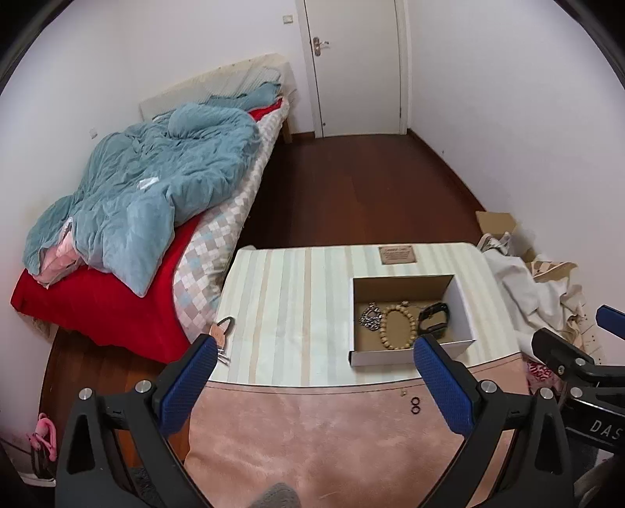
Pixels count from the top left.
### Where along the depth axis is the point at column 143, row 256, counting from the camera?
about 40.6 centimetres

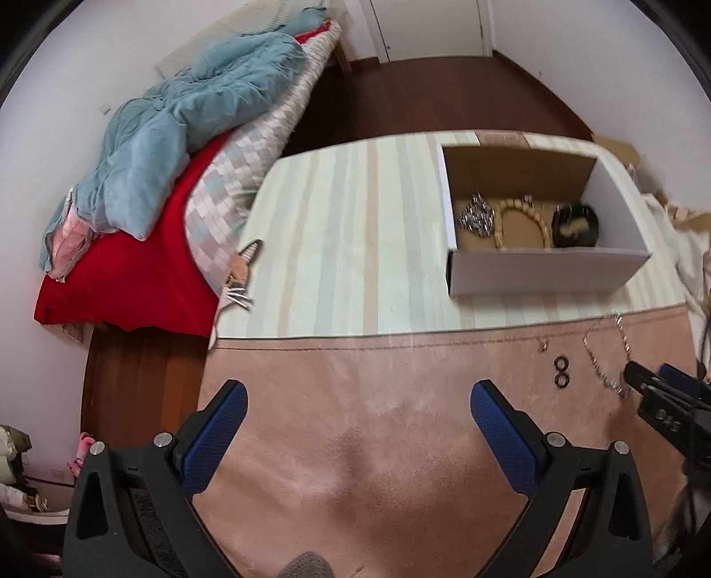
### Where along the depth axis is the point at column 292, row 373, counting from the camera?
about 23.6 centimetres

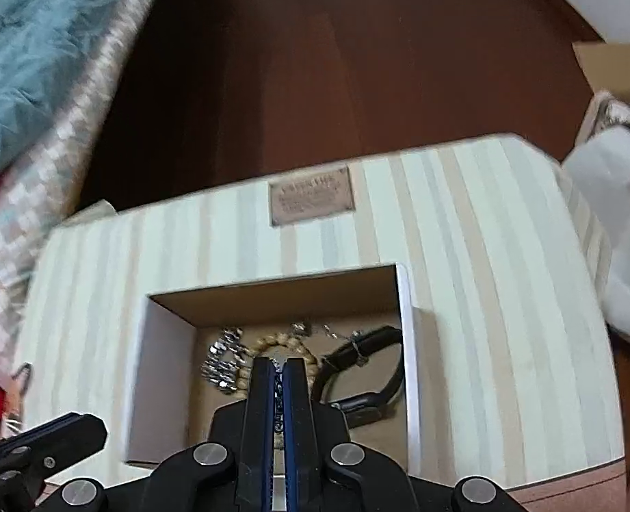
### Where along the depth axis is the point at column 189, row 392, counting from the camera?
about 31.2 centimetres

